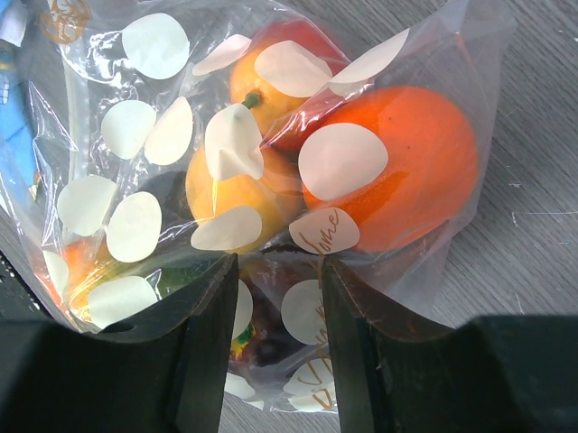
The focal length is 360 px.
distance from camera to pixel (141, 409) (cm): 5.8
camera depth of pixel (329, 384) (cm): 15.6
pixel (203, 73) depth value (cm): 14.2
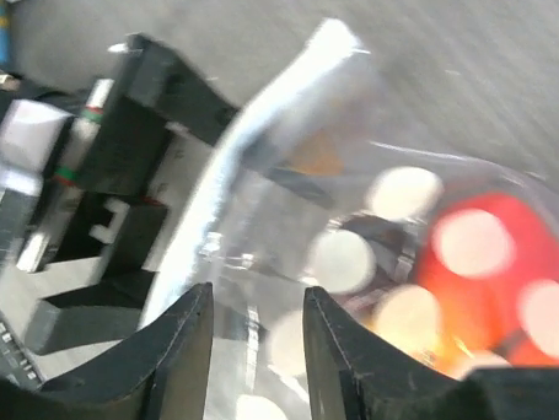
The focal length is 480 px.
distance from camera to pixel (91, 146) (cm): 17.6
camera depth of pixel (500, 338) (cm): 19.1
pixel (71, 416) depth value (cm): 4.3
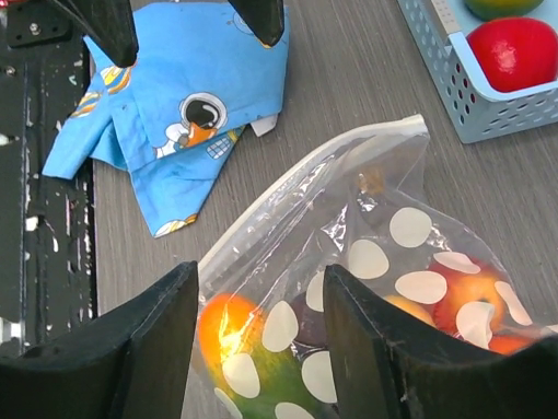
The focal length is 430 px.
distance from camera to pixel (76, 243) (cm): 37.6
camera depth of pixel (216, 333) (cm): 27.7
pixel (194, 312) depth value (cm): 14.1
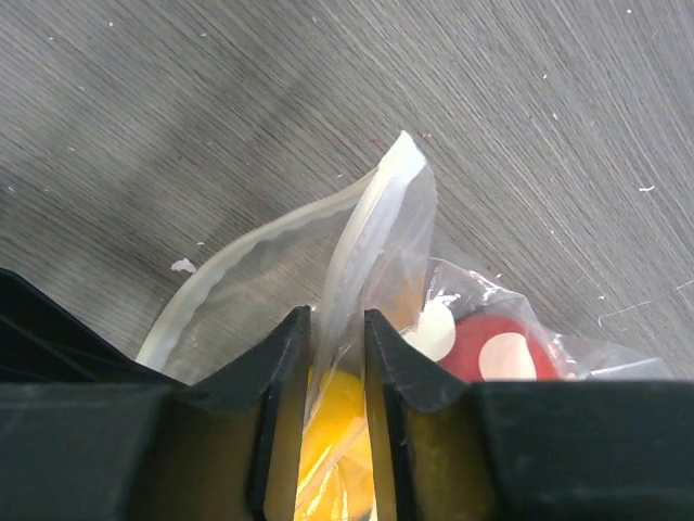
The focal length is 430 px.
distance from camera to pixel (149, 380) (cm): 14.5
camera depth of pixel (413, 480) (cm): 6.2
pixel (611, 65) depth value (cm): 22.7
